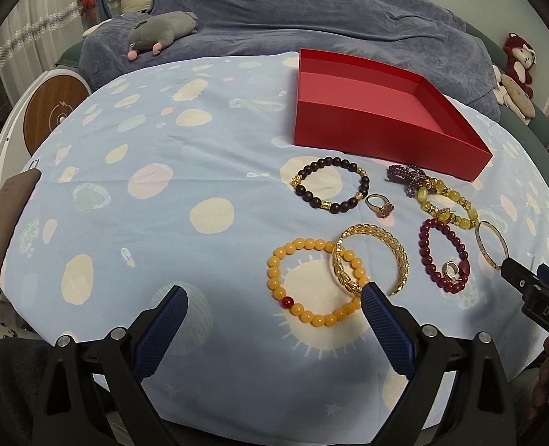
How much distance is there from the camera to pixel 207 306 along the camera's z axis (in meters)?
0.127

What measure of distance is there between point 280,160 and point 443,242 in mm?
166

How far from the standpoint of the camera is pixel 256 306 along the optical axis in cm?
12.9

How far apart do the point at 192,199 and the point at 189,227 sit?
0.026 meters

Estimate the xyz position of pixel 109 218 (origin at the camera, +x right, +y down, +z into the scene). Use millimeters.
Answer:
(-146, -4, 160)

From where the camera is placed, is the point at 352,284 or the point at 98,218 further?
the point at 98,218

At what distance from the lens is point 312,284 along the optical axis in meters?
0.137

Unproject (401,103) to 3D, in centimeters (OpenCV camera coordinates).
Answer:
(21.3, -20.0, 29.3)

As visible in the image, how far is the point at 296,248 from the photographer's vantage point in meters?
0.151

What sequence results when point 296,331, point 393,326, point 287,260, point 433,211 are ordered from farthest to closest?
point 433,211
point 287,260
point 296,331
point 393,326

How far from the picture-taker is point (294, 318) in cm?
12.5

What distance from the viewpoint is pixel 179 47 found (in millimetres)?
685

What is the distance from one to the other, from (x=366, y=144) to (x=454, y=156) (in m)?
0.109

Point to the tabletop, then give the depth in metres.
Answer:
(133, 159), 0.200 metres

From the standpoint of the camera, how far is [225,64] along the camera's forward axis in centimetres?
36.5

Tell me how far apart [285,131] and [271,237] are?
12.6 cm

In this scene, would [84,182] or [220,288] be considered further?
[84,182]

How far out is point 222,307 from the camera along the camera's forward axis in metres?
0.128
